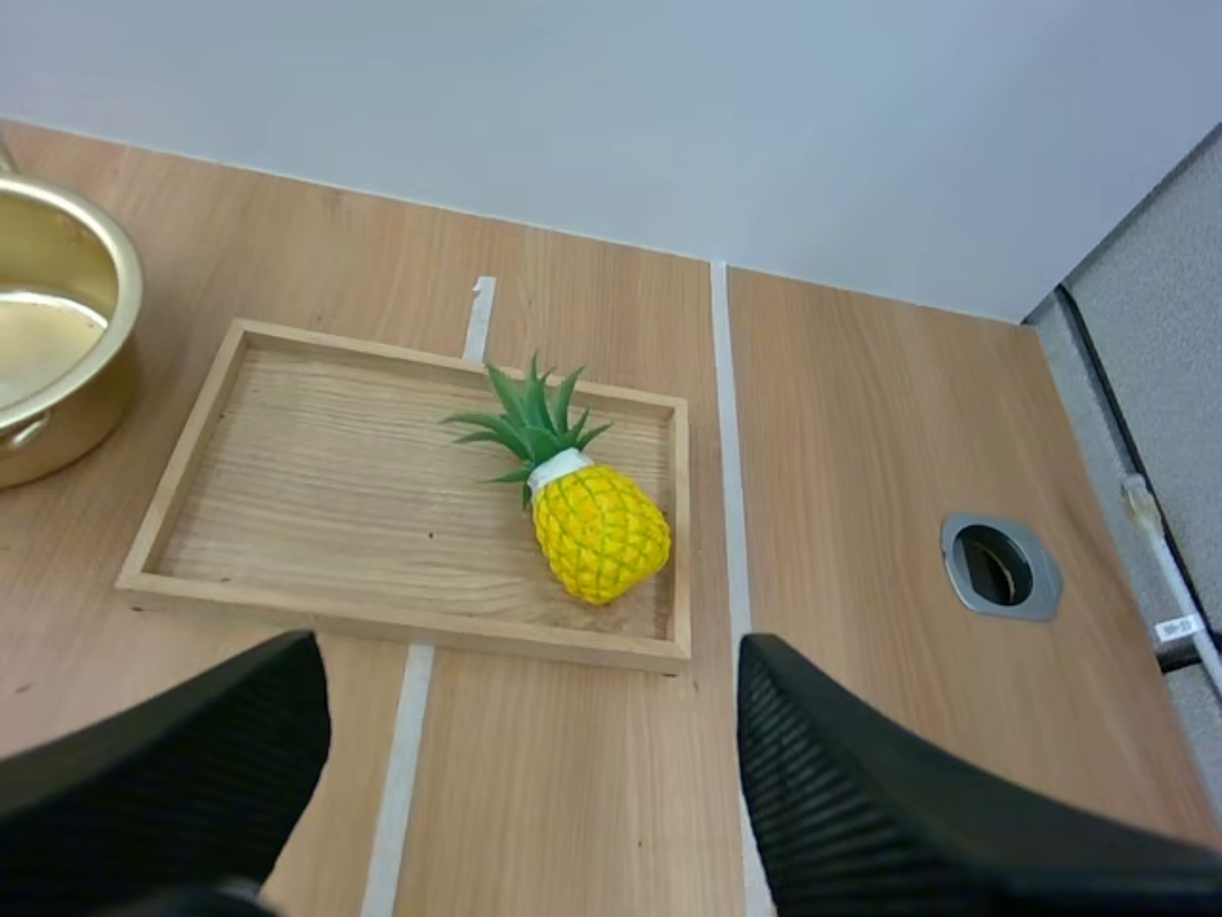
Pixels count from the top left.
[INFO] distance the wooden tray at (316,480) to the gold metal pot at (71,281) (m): 0.18
